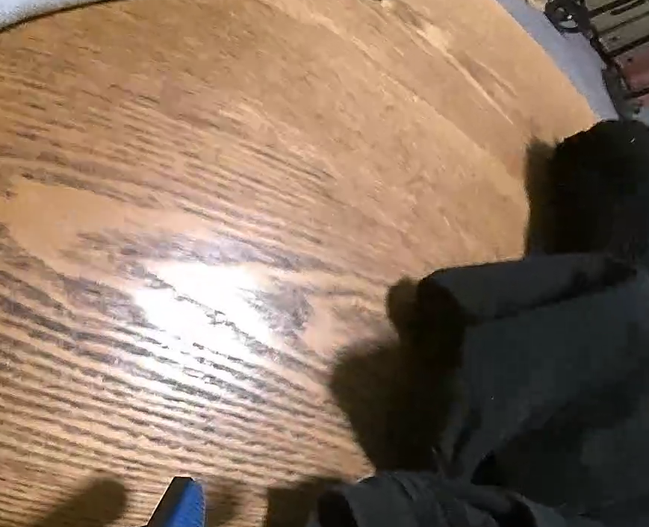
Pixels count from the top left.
What's the spatial distance between the point at [85, 340] and the point at [333, 136]? Reply in plain English. Answer: The 3D distance between the point at [85, 340] and the point at [333, 136] comes to 13.7 centimetres.
What depth does the camera see the point at [157, 116] at? Reply in plain English. Answer: In camera coordinates, the point at [157, 116] has a depth of 16.0 centimetres.
The point at [485, 154] is how far from the camera? Reply in plain English. Answer: Looking through the camera, the point at [485, 154] is about 27.5 centimetres away.
For this image, determine the depth of the point at [333, 136]. Reply in plain English. Answer: The distance from the camera to the point at [333, 136] is 20.6 centimetres.
I need to know which is nearer the camera, the point at [417, 213] or the point at [14, 240]. Reply in plain English. Answer: Weighing the point at [417, 213] against the point at [14, 240] for camera distance, the nearer is the point at [14, 240].
At what distance from the camera does the point at [24, 135] appear? Reply in plain English. Answer: The scene depth at the point at [24, 135] is 13.0 centimetres.
The point at [85, 340] — depth? Reply in plain English. Answer: The point at [85, 340] sits 12.7 centimetres from the camera.
How far is the point at [157, 116] to the point at [485, 154]? Reply in plain English. Answer: As the crow flies, the point at [157, 116] to the point at [485, 154] is 20.0 centimetres.
